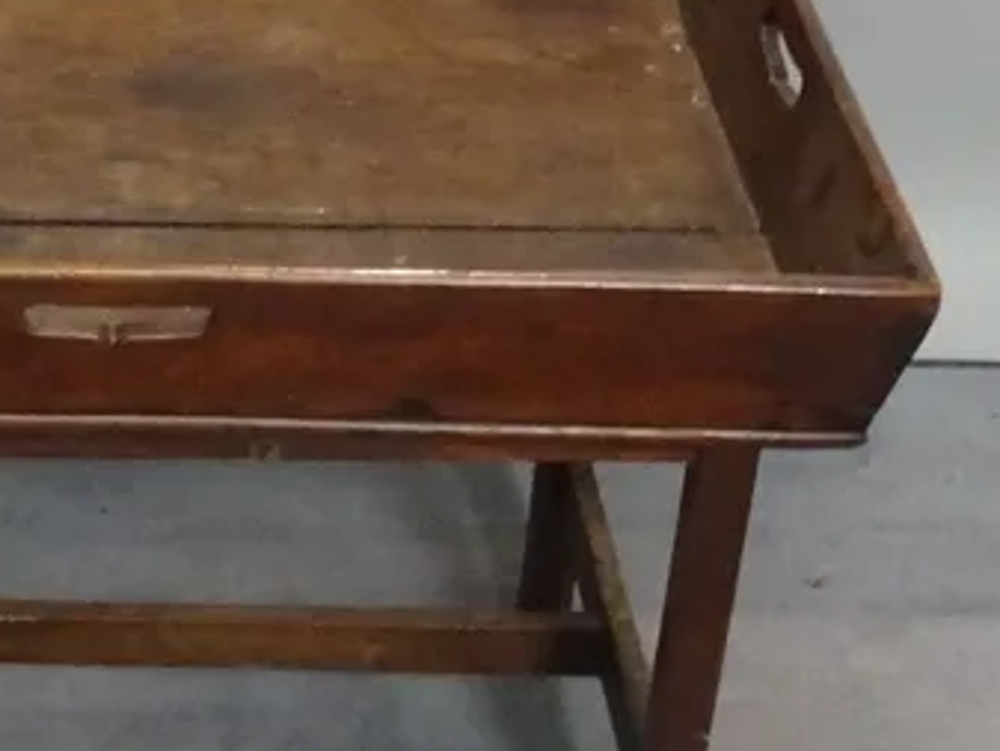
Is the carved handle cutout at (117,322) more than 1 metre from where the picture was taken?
yes

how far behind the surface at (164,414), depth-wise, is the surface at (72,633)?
0.32 metres

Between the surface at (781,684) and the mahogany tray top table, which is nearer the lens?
the mahogany tray top table

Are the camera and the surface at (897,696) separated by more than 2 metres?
yes

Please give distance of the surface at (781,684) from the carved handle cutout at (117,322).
0.78 metres

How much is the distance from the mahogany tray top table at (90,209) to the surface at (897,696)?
0.74 metres

